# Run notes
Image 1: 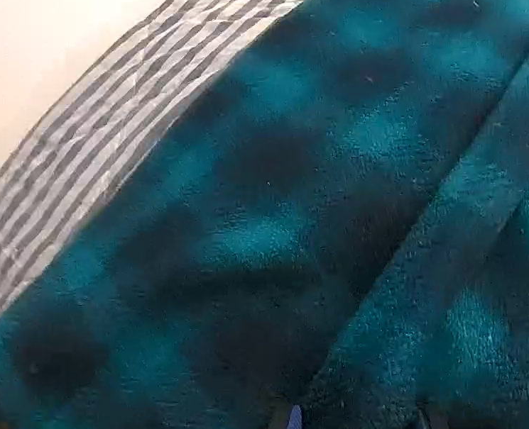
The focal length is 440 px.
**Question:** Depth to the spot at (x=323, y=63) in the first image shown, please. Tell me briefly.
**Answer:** Around 19.9 cm.

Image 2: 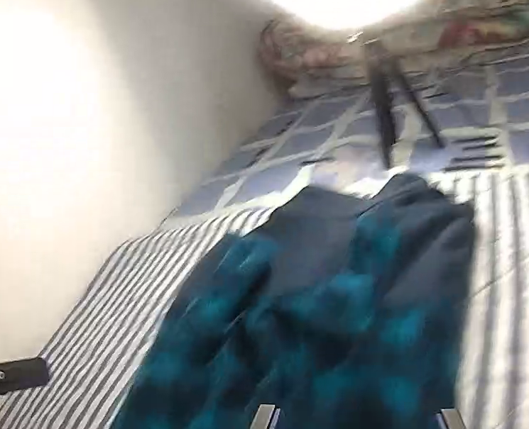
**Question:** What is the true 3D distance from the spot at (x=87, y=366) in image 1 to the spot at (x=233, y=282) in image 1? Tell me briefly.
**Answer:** Straight line: 6.8 cm.

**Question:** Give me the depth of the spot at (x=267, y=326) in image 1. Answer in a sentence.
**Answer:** The spot at (x=267, y=326) in image 1 sits about 14.9 cm away.

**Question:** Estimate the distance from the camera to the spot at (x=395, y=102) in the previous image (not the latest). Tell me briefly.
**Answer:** Roughly 17.7 cm from the viewpoint.

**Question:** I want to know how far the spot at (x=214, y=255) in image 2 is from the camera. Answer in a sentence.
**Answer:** It's roughly 48.4 cm from the lens.

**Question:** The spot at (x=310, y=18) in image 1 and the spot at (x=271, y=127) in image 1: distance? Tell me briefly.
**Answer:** 7.1 cm or so.

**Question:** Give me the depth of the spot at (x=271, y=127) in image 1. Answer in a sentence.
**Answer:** It's 18.8 cm away.

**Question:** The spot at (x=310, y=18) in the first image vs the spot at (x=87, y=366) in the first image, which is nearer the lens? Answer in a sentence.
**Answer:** The spot at (x=87, y=366) in the first image is nearer the lens.

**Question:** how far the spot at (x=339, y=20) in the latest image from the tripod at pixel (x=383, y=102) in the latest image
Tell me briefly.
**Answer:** About 14.4 cm.

